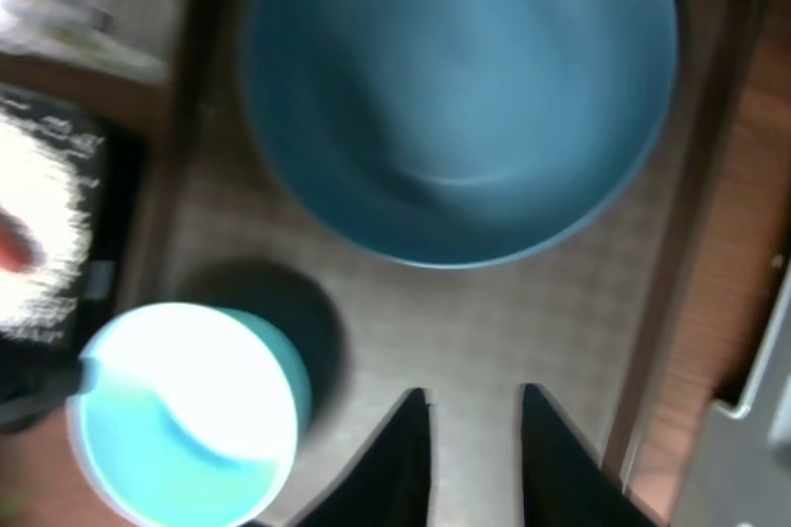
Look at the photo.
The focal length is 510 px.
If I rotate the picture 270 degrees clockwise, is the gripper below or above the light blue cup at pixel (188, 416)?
above
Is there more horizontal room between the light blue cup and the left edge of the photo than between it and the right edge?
no
